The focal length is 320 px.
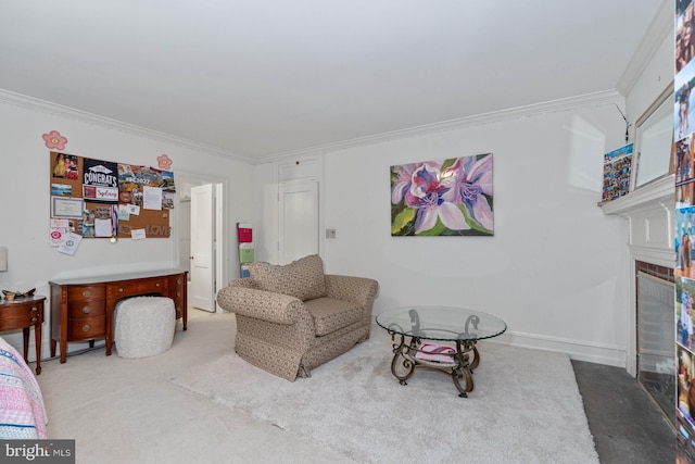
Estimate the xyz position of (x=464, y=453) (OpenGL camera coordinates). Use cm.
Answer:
(64, -122, -178)

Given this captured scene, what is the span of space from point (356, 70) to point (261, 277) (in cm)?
203

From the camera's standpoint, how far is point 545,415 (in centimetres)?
213

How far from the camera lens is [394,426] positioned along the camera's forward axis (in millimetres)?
2025

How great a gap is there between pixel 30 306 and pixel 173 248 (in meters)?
1.64

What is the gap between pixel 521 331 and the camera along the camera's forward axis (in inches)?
136

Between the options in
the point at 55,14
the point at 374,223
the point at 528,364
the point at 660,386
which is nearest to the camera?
the point at 55,14

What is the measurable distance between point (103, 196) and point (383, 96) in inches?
128

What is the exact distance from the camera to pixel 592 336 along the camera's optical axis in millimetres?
3123

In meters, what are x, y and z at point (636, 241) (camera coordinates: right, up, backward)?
(2.39, -0.08, -2.67)

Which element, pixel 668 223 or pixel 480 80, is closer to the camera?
pixel 668 223

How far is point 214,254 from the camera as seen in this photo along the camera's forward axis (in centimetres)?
505

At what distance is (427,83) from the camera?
9.27ft

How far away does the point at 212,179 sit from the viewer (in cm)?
479

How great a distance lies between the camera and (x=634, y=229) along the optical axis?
273 centimetres

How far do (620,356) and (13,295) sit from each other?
214 inches

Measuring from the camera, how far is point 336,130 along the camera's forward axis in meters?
4.10

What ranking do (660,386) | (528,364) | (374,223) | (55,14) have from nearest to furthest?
(55,14)
(660,386)
(528,364)
(374,223)

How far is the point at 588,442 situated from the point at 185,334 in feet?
13.1

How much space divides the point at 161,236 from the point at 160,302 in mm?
1148

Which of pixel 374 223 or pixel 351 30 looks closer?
pixel 351 30

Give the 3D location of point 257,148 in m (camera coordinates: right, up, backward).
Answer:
(-1.35, 1.26, -4.86)

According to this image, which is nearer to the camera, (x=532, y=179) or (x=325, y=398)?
(x=325, y=398)
